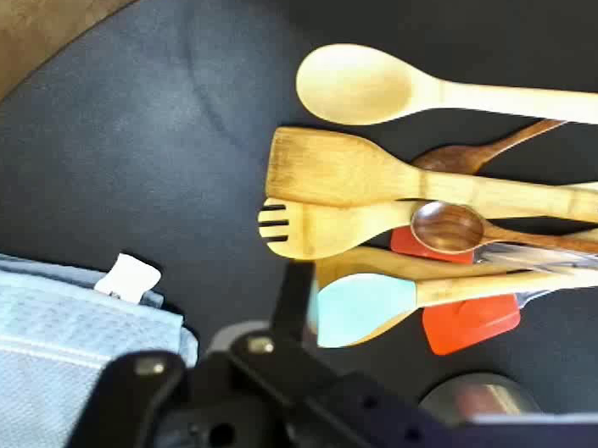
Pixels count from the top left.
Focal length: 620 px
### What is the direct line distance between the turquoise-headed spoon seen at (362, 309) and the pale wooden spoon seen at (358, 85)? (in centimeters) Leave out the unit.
18

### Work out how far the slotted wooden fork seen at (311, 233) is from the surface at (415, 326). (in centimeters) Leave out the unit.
13

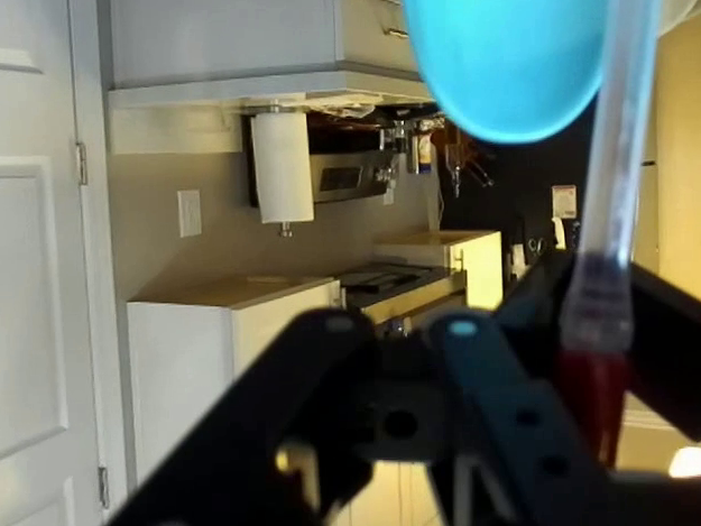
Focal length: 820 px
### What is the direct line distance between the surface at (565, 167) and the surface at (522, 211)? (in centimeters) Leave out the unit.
28

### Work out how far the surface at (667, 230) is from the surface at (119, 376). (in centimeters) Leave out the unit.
287

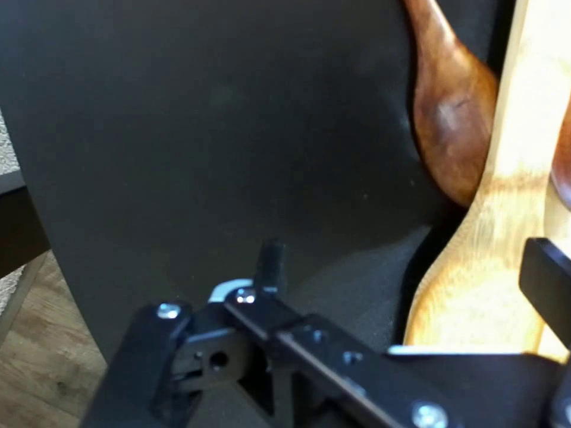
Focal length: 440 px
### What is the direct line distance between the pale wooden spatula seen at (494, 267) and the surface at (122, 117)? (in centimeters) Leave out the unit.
16

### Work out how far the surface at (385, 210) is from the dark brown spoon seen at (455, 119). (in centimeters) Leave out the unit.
5

